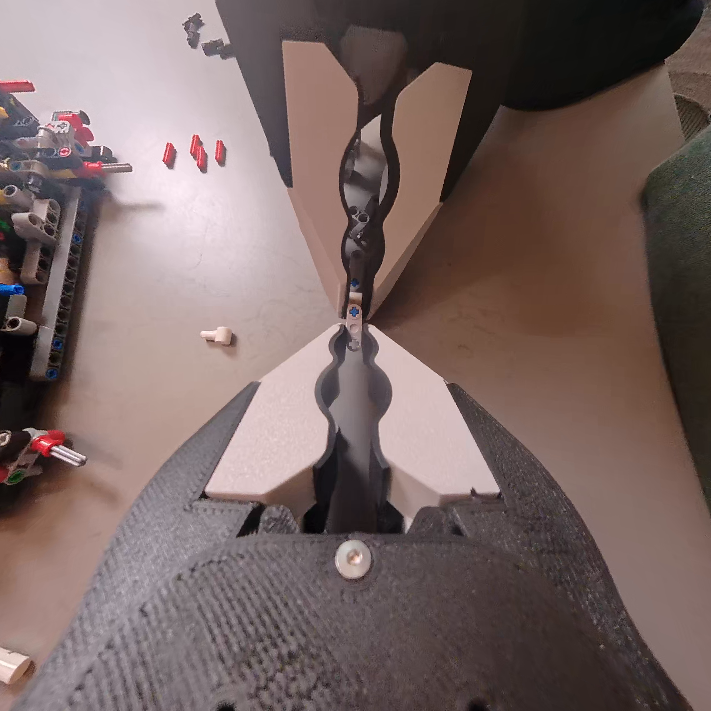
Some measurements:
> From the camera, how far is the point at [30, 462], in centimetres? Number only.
13.7
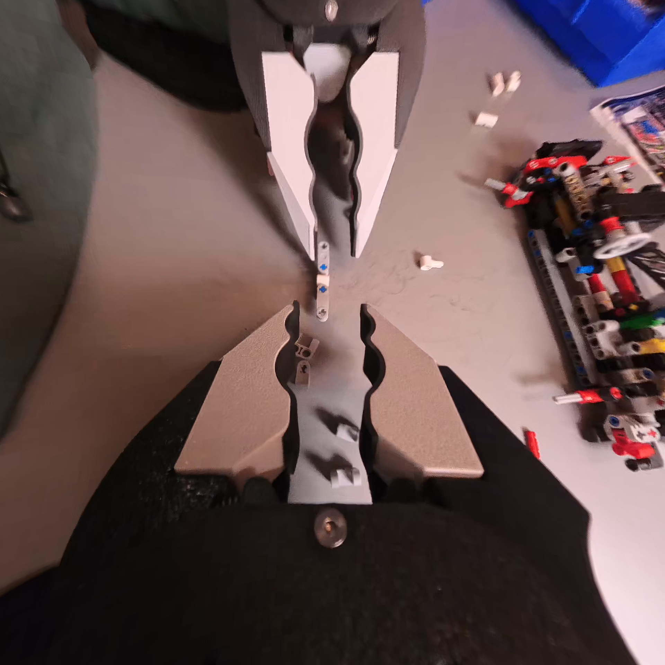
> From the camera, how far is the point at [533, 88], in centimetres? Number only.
27.2
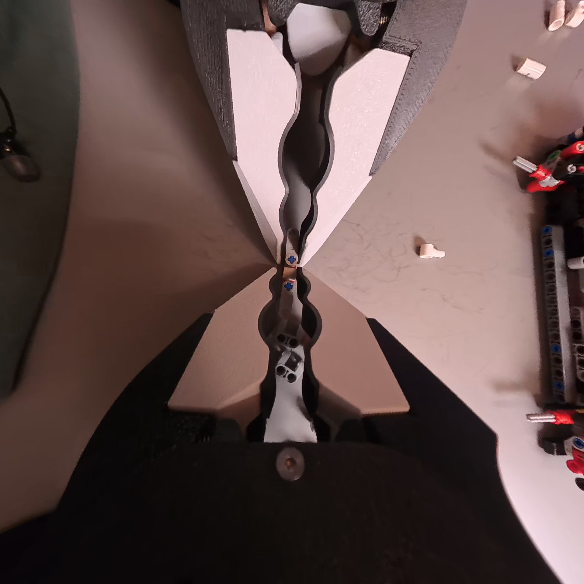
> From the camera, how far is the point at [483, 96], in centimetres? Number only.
18.1
